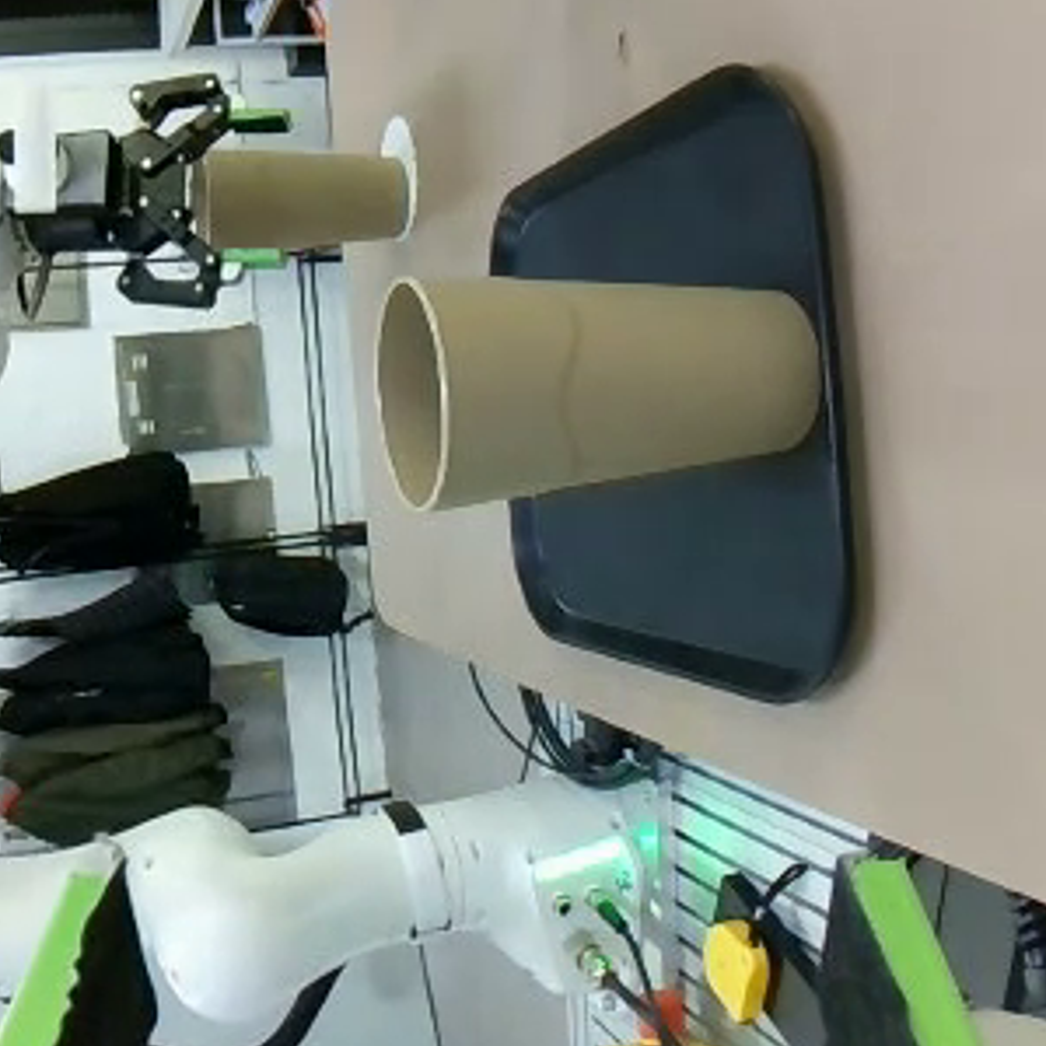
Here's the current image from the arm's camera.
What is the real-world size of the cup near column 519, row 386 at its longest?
17.3cm
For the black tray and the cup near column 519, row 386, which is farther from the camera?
the black tray
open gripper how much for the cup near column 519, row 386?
7.1cm
